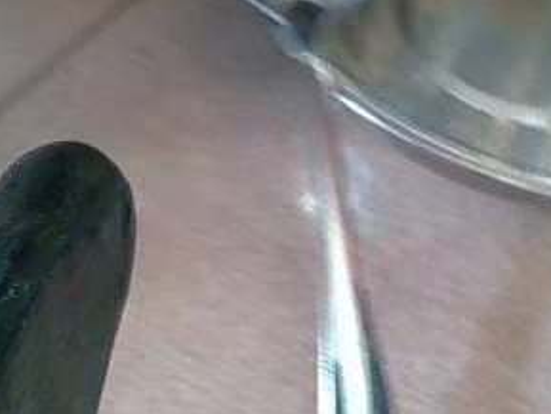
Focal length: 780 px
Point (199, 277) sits 168 mm from the camera.
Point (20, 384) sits 67 mm from the camera.
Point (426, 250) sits 175 mm from the camera.
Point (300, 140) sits 190 mm from the camera.
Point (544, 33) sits 220 mm from the camera.
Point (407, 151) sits 190 mm from the camera.
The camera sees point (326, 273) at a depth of 171 mm.
